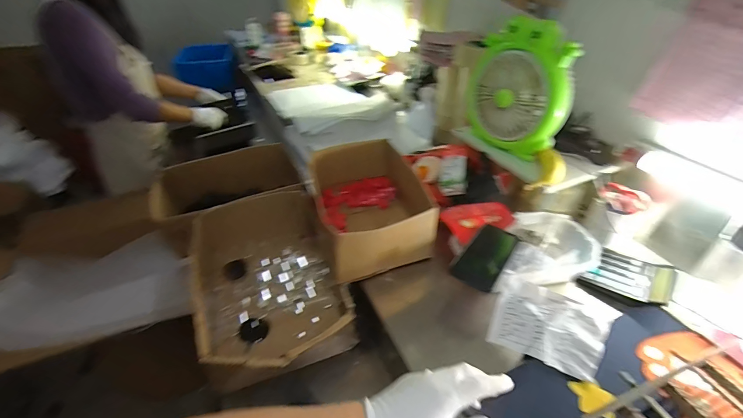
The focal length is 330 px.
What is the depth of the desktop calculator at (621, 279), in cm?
63.6
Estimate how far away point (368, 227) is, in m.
0.673
